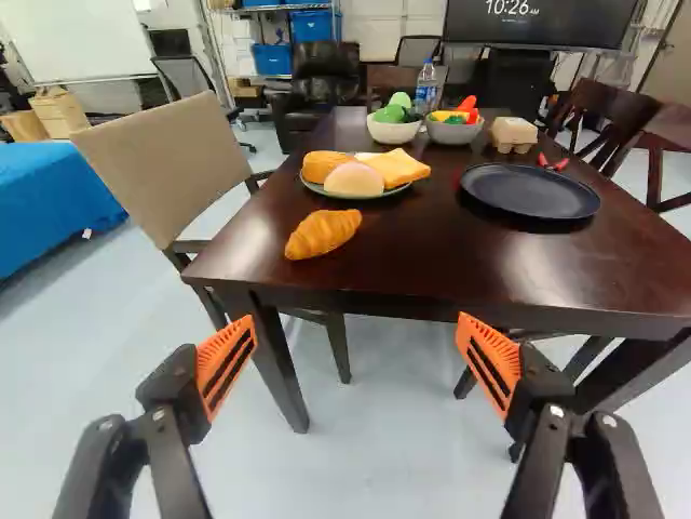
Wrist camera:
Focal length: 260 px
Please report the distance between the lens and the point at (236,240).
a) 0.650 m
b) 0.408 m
b
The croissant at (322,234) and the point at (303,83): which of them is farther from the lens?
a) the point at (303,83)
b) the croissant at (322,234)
a
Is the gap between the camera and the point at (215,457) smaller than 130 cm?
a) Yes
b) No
a
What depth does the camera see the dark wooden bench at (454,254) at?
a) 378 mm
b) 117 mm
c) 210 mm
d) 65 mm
a
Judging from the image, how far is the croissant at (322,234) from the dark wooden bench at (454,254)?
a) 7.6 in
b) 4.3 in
a
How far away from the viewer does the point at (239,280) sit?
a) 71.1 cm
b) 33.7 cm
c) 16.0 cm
b
